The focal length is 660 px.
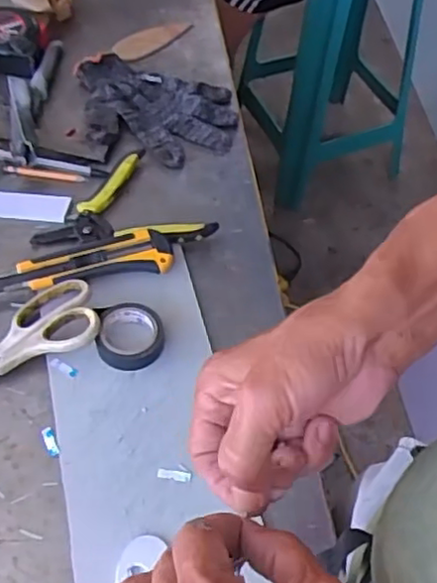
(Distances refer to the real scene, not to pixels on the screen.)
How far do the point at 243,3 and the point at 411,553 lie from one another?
1.193 m

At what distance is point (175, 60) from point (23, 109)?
0.683 ft

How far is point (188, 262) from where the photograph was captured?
637mm

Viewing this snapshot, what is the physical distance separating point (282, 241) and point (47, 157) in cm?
100.8

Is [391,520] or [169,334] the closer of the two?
[391,520]

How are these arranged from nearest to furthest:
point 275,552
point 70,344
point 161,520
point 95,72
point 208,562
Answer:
point 208,562 < point 275,552 < point 161,520 < point 70,344 < point 95,72

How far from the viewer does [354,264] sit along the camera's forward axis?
167.7 centimetres

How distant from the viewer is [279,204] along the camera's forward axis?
66.34 inches

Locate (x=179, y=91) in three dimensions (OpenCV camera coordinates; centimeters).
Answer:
(-4.4, -23.1, 78.2)

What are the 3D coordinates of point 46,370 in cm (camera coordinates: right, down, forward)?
(-14.5, 6.7, 56.0)

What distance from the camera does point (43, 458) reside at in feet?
1.678

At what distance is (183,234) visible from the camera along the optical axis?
2.105 feet

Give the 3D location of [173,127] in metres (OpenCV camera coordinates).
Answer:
(-0.049, -0.181, 0.745)

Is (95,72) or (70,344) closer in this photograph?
(70,344)

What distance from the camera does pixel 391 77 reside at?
222.6cm

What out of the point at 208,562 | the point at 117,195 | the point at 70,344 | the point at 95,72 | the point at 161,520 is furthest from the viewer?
the point at 95,72

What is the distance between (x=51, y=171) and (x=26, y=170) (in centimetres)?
2.5

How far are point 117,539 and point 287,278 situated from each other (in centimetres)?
115.4

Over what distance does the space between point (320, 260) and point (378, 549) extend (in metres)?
1.368

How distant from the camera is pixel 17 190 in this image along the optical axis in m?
0.680

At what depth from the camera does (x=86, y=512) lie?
1.592 feet

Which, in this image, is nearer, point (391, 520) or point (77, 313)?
point (391, 520)

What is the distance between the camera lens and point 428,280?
1.057 feet
